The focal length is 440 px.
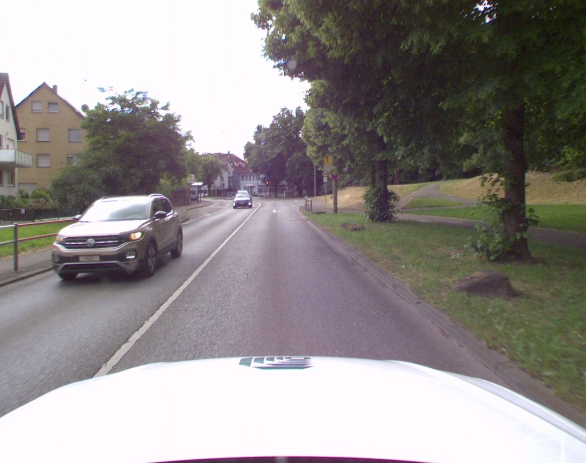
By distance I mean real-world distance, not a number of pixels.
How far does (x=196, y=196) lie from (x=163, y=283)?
161 ft

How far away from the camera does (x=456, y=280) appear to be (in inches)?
242

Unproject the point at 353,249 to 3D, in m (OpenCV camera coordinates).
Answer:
(1.36, 0.39, 10.40)

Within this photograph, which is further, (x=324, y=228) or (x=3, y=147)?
(x=3, y=147)

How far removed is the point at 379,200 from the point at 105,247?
1292cm

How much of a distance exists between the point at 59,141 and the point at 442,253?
42777 mm

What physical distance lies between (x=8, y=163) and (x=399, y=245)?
102 ft

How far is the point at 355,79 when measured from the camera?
9.02 meters

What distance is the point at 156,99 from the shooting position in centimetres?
2357

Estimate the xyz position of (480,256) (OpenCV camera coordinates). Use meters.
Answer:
(3.36, 0.42, 8.24)

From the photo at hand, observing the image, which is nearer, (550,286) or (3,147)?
(550,286)

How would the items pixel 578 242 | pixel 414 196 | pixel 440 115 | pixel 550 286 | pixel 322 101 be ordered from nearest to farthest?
pixel 550 286
pixel 440 115
pixel 322 101
pixel 578 242
pixel 414 196

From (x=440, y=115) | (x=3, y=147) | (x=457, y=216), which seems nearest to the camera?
(x=440, y=115)

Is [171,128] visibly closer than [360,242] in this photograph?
No

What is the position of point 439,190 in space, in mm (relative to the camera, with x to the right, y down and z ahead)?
(13487, -3881, 41654)

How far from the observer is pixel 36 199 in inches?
1336

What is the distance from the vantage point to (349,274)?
8.06 m

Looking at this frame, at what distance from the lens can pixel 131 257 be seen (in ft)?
26.7

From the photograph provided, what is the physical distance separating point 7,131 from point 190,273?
113ft

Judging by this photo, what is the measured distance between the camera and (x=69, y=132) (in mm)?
42240

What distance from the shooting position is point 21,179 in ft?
136

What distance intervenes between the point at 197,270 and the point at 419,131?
24.6ft

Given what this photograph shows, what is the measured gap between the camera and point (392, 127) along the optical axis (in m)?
12.2
